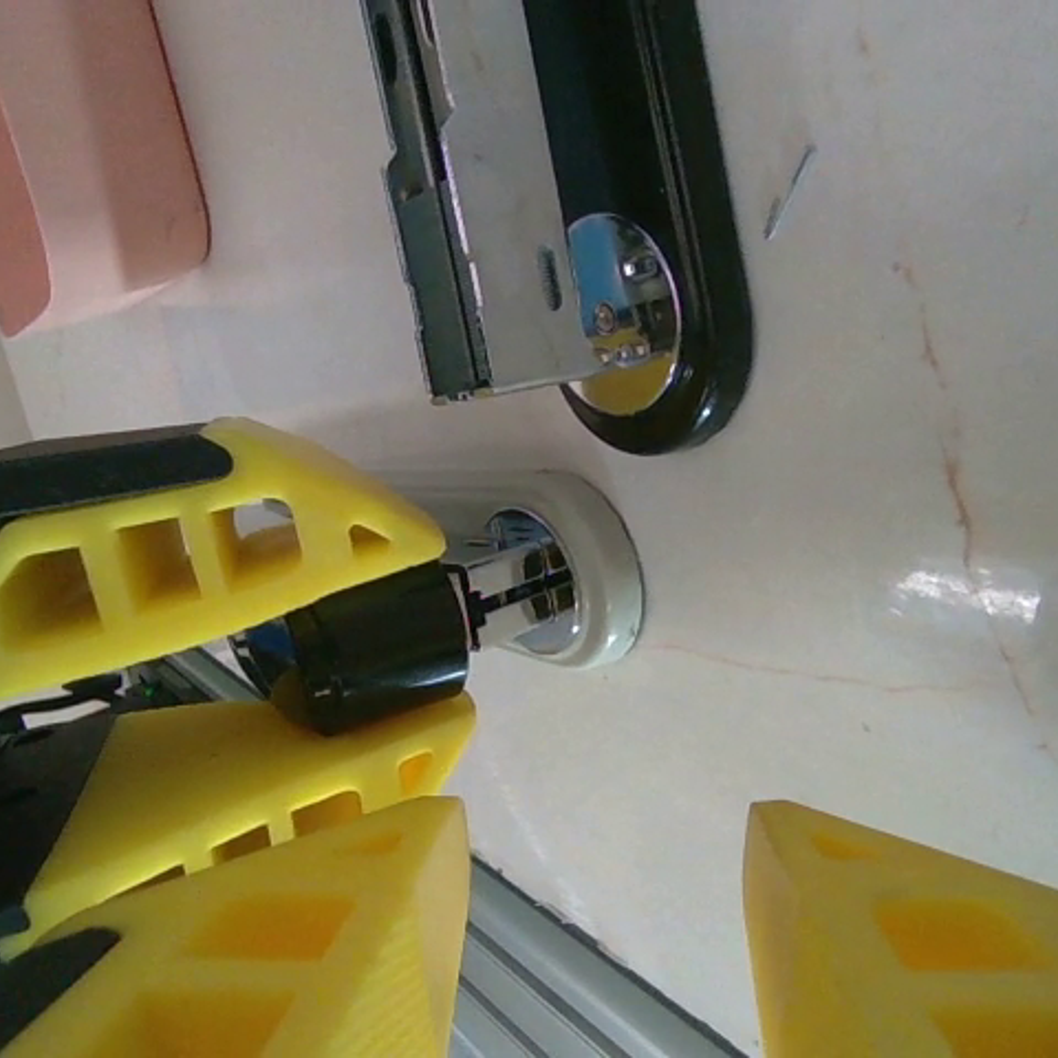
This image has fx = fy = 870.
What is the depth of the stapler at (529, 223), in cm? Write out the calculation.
Real size ≈ 4.3 cm
Opposite edges: (399, 245), (728, 191)
Size in pixels = sqrt((728 - 399)^2 + (245 - 191)^2) = 333 px
Distance = focal length * real size / size in pixels = 870 * 4.3 / 333 = 11.2 cm
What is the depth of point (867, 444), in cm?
10.8
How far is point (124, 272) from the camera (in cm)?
23.6
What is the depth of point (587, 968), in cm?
21.1
